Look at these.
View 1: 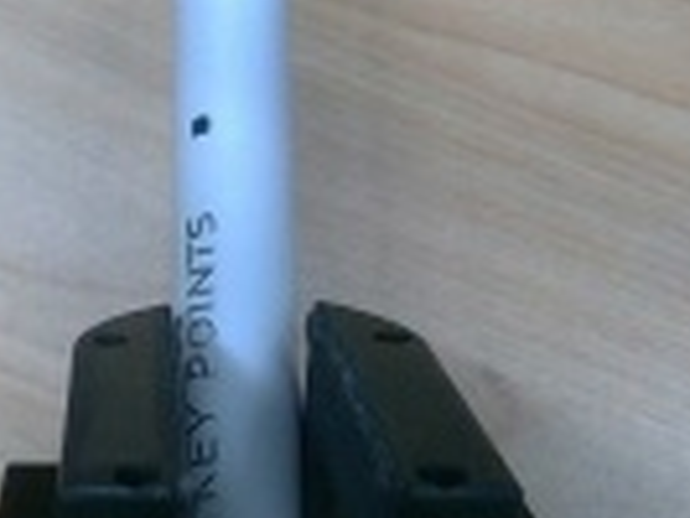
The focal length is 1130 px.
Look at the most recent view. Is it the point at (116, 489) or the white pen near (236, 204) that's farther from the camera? The white pen near (236, 204)
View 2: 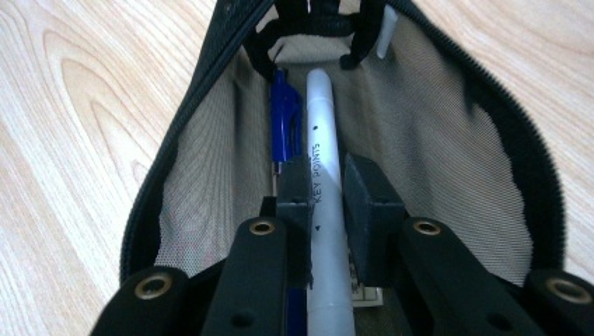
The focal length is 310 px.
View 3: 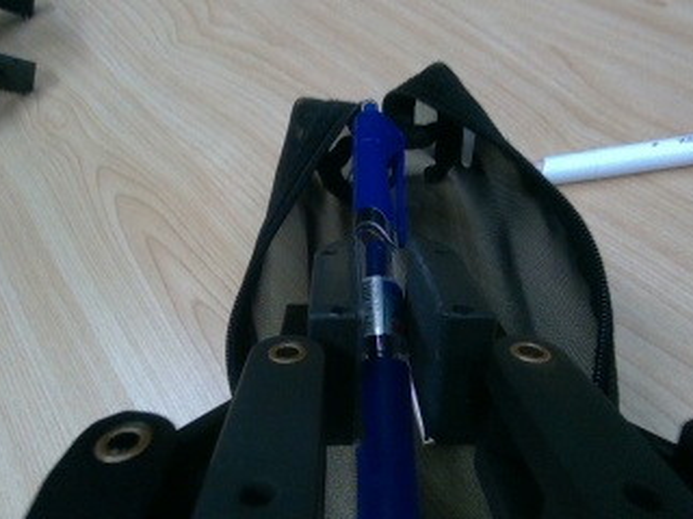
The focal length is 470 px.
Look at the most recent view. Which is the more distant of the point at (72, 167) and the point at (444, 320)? The point at (72, 167)
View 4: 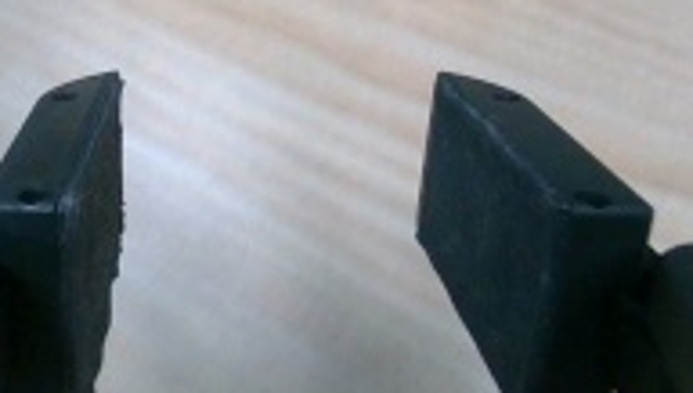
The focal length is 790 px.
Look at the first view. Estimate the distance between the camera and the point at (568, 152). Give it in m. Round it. 0.16 meters
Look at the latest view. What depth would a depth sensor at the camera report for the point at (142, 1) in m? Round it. 0.19 meters
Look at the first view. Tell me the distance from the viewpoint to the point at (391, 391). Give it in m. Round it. 0.09 meters
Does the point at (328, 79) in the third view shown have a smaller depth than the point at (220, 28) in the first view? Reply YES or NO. NO
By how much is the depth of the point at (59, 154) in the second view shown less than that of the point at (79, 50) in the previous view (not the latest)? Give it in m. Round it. 0.16 meters
